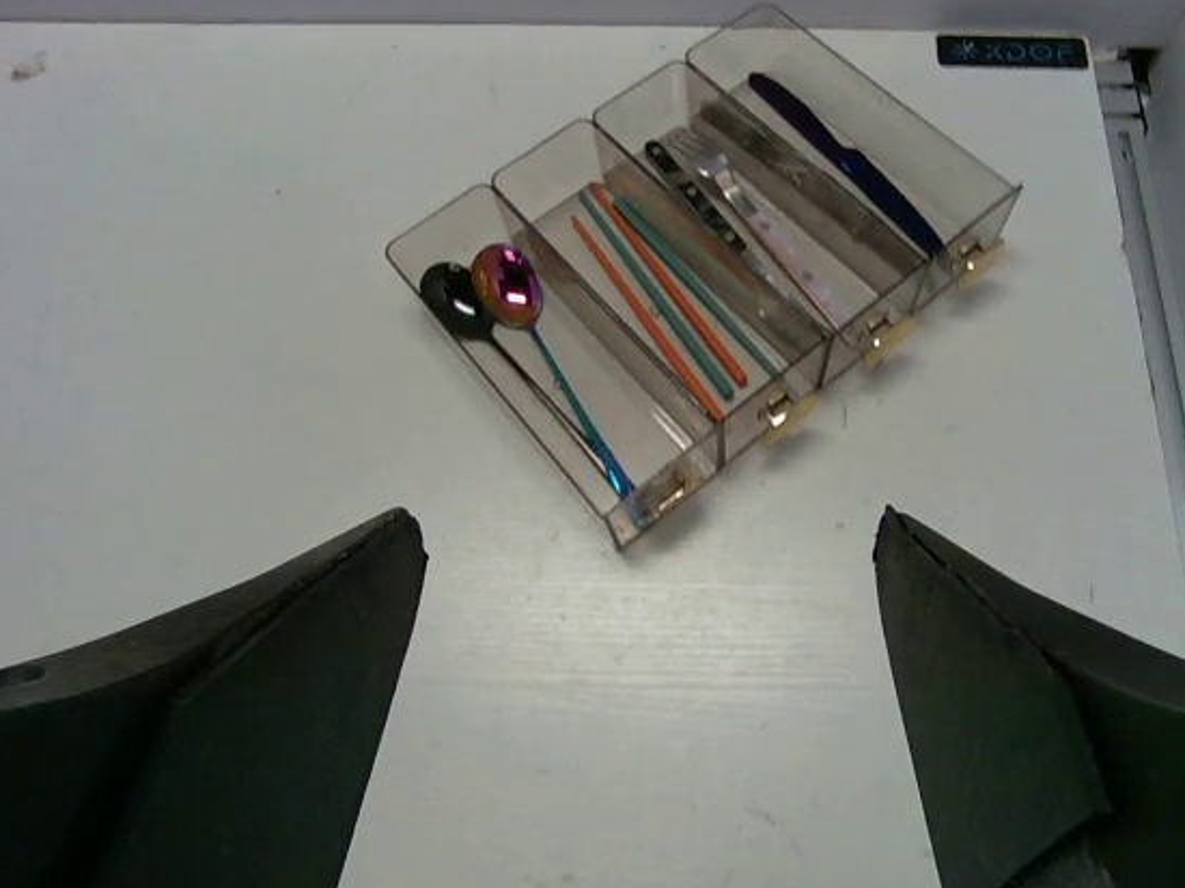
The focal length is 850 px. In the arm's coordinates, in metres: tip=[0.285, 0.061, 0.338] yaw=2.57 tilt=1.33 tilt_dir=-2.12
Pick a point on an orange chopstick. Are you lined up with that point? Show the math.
Orange chopstick: at (612, 272)
Where the gripper would land if it went straight down: (706, 732)
Gap right in the image ≈ -0.062 m
Gap up in the image ≈ 0.289 m
Image right, in the arm's axes = (cos(yaw), sin(yaw)) = (cos(2.57), sin(2.57)) = (-0.841, 0.541)
Image up, in the arm's axes = (-sin(yaw), cos(yaw)) = (-0.541, -0.841)
Move = gap right × image right + gap up × image up = -0.062 × (-0.841, 0.541) + 0.289 × (-0.541, -0.841) = (-0.104, -0.277) m
New position = tip + move = (0.285, 0.061) + (-0.104, -0.277) = (0.181, -0.216) m
Length of the move = √((-0.104)² + (-0.277)²) = 0.296 m
Lined up (within 0.02 m)? 0.296 ≥ 0.02, so no
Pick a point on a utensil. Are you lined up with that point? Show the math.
Utensil: at (507, 285)
Where the gripper would land if it went straight down: (706, 732)
Gap right in the image ≈ -0.126 m
Gap up in the image ≈ 0.266 m
Image right, in the arm's axes = (cos(yaw), sin(yaw)) = (cos(2.57), sin(2.57)) = (-0.841, 0.541)
Image up, in the arm's axes = (-sin(yaw), cos(yaw)) = (-0.541, -0.841)
Move = gap right × image right + gap up × image up = -0.126 × (-0.841, 0.541) + 0.266 × (-0.541, -0.841) = (-0.038, -0.292) m
New position = tip + move = (0.285, 0.061) + (-0.038, -0.292) = (0.247, -0.231) m
Length of the move = √((-0.038)² + (-0.292)²) = 0.294 m
Lined up (within 0.02 m)? 0.294 ≥ 0.02, so no
